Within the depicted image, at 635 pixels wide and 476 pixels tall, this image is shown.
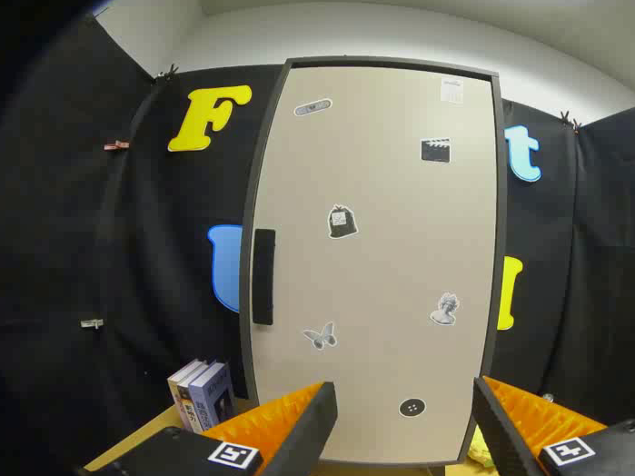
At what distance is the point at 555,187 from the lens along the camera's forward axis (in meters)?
0.905

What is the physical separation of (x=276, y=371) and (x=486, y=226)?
0.391 m

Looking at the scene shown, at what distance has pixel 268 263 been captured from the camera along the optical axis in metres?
0.403

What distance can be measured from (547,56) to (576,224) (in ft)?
3.758

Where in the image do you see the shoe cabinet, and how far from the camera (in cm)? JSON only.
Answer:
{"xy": [374, 263], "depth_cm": 39.0}

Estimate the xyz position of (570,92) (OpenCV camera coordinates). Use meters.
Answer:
(1.194, -0.935, 0.942)

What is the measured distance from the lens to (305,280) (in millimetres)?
403

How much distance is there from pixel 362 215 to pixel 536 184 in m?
0.947

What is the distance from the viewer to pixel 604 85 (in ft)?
3.009

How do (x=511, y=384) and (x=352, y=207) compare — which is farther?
(x=511, y=384)

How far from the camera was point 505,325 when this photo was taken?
87.9 centimetres

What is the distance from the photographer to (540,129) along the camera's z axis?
93.2 cm

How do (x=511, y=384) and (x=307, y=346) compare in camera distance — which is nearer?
(x=307, y=346)

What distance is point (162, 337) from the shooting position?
93.5 centimetres

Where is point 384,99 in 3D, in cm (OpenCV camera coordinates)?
(8.8, -25.0, 41.2)

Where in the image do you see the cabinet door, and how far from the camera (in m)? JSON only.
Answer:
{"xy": [398, 220], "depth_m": 0.390}

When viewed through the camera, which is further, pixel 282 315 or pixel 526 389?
pixel 526 389

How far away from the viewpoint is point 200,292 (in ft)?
3.157

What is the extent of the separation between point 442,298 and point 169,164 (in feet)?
3.482
